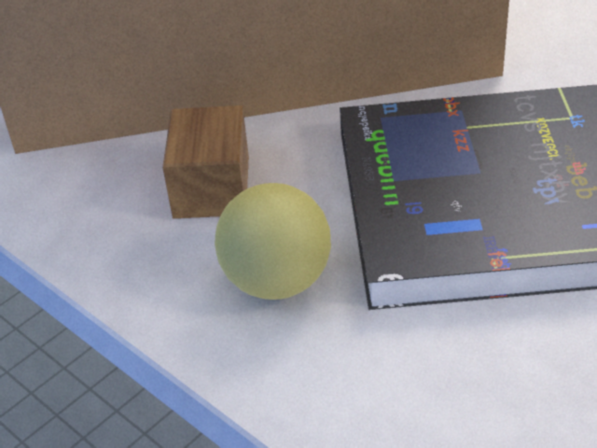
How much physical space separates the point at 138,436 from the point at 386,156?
36.81 inches

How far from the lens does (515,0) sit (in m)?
0.71

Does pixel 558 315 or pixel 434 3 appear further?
pixel 434 3

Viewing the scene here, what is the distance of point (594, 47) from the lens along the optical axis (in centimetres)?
66.3

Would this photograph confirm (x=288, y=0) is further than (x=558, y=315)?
Yes

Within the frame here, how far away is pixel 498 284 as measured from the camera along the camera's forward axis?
0.51 metres

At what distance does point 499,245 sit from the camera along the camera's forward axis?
1.674 ft

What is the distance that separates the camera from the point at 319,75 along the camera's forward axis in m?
0.62

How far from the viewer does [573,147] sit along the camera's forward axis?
561 millimetres

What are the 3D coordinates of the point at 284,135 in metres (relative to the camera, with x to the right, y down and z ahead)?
(-0.008, -0.052, 0.616)

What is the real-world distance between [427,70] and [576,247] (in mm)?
174

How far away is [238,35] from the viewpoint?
592mm

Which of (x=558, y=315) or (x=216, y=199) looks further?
(x=216, y=199)

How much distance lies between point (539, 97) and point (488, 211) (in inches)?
4.03

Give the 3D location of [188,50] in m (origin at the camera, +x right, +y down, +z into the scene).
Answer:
(-0.062, -0.098, 0.593)

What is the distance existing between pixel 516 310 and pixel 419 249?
0.180 feet

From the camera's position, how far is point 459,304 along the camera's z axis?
0.51m
